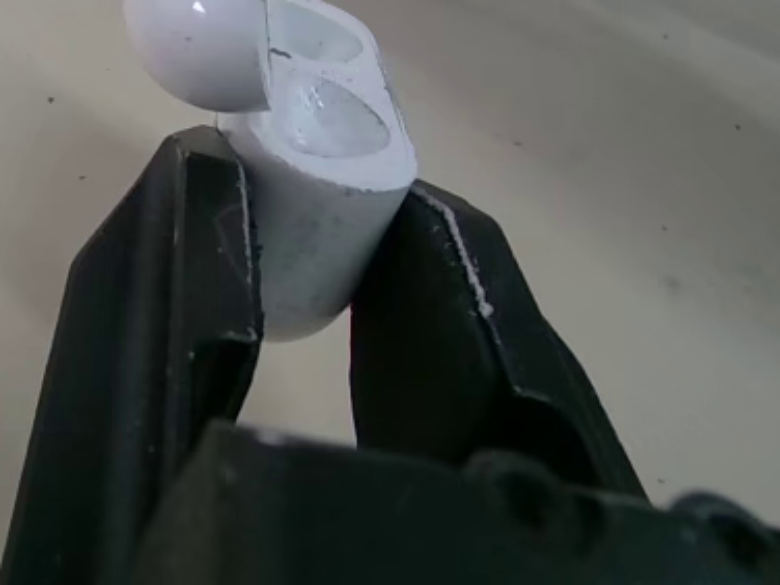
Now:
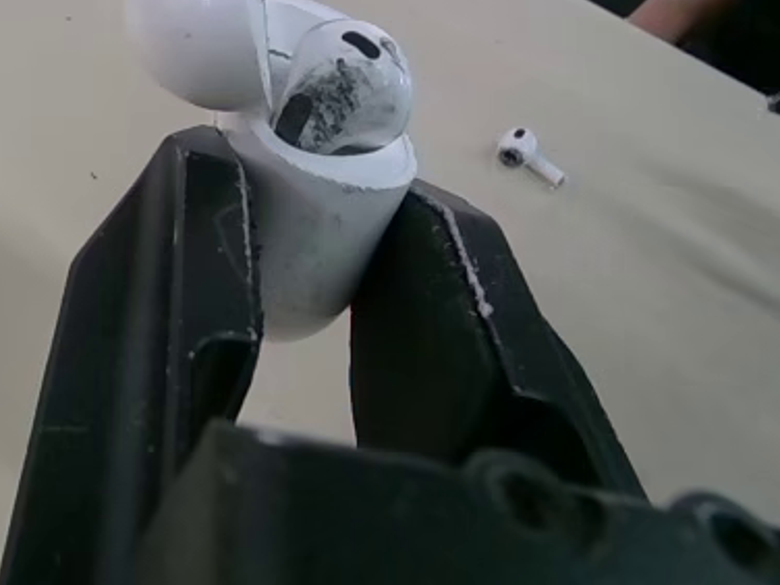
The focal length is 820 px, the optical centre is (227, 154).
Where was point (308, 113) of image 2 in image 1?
moved
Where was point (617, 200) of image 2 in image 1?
out of view
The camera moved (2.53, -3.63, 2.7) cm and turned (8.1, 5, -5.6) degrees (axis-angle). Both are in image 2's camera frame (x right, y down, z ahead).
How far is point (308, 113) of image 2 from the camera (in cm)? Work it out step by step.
Match in image 1: it moved, so can't triangulate
Depth by eye ~ 7.7 cm
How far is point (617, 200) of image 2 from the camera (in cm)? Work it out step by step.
Match in image 1: out of view, so can't triangulate
Depth by eye ~ 34.5 cm
